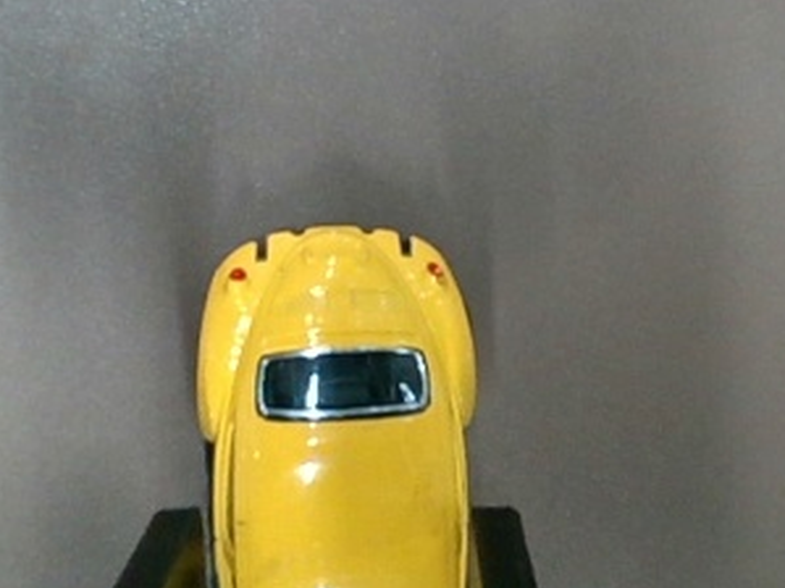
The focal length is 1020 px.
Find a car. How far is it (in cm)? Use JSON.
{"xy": [337, 345], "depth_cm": 15.9}
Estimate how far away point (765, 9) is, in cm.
19.3
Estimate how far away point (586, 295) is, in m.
0.194
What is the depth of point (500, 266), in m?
0.192
